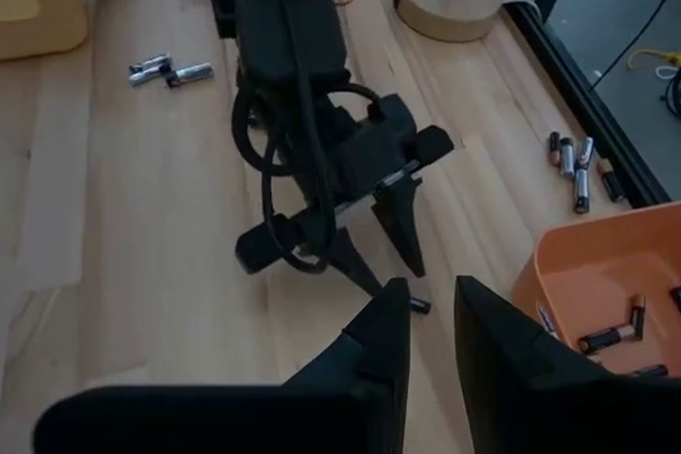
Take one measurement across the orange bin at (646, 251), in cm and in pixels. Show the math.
Real size ~ 13.6 cm
Edges: (654, 207), (654, 364)
Apparent size = 364 - 207 = 157 px
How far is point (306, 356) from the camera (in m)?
0.33
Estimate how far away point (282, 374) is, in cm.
32.4
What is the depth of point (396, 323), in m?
0.08
